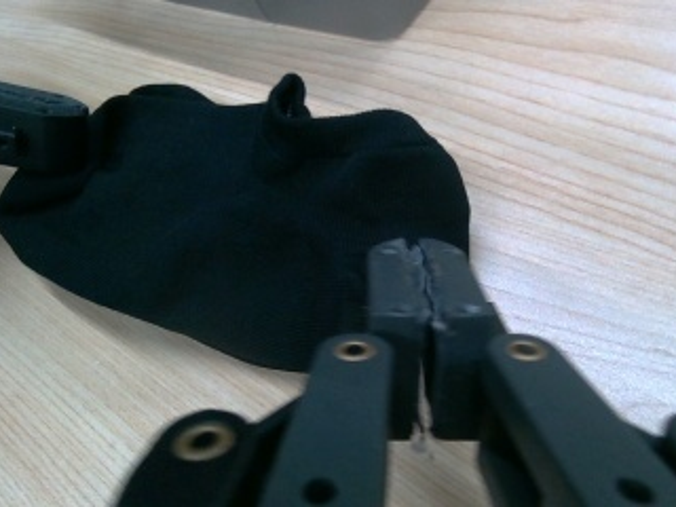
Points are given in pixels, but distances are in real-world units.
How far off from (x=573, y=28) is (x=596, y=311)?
11.1 cm

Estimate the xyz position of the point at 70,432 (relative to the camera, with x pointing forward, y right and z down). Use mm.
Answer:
(151, -84, 56)

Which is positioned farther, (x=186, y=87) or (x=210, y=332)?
(x=186, y=87)

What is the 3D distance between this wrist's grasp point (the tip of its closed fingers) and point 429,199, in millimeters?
24

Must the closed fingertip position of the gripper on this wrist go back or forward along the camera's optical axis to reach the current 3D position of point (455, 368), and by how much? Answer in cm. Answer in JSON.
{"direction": "back", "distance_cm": 3.9}

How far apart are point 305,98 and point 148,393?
121 mm

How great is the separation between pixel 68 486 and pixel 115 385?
0.030 meters

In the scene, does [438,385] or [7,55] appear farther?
[7,55]

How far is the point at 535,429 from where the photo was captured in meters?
0.053

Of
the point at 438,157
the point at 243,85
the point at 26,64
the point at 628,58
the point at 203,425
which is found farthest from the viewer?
the point at 26,64

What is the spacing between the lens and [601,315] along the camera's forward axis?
0.115 m

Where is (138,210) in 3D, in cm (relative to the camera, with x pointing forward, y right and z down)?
(17.7, -7.4, -1.6)

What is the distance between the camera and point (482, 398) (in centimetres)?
7.2

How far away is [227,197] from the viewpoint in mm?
163

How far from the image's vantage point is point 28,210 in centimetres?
19.9

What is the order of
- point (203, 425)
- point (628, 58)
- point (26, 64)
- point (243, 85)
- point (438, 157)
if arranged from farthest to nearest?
point (26, 64), point (243, 85), point (628, 58), point (438, 157), point (203, 425)

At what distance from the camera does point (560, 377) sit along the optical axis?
62mm

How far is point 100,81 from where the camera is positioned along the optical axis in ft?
0.808

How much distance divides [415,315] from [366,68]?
0.464 ft

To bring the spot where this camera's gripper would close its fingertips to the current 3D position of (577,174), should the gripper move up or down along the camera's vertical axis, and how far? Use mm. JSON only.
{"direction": "up", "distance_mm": 31}

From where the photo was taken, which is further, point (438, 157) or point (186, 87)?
point (186, 87)

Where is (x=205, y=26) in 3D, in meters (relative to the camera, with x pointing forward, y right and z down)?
(0.239, -0.067, -0.116)

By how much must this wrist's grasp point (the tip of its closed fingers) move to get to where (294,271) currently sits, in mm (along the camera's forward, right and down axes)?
(21, -30, -1)

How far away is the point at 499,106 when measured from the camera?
157mm

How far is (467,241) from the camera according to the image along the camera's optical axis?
0.423 feet

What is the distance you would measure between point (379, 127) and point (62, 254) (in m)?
0.132
